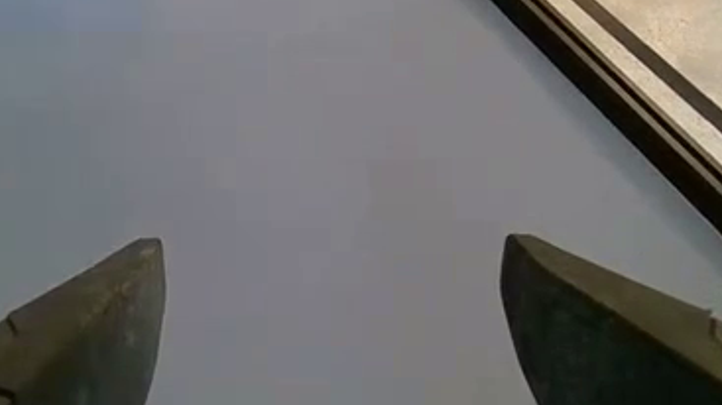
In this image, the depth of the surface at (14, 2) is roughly 41.1 cm.
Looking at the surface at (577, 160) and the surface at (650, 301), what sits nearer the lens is the surface at (650, 301).
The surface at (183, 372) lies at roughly 30.4 cm from the camera.
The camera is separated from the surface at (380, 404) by 31.8 cm.
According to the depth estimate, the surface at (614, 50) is 189.7 cm from the camera.
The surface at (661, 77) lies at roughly 186.9 cm from the camera.
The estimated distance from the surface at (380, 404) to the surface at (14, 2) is 35.6 cm.
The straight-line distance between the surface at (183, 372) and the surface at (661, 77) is 185.5 cm.
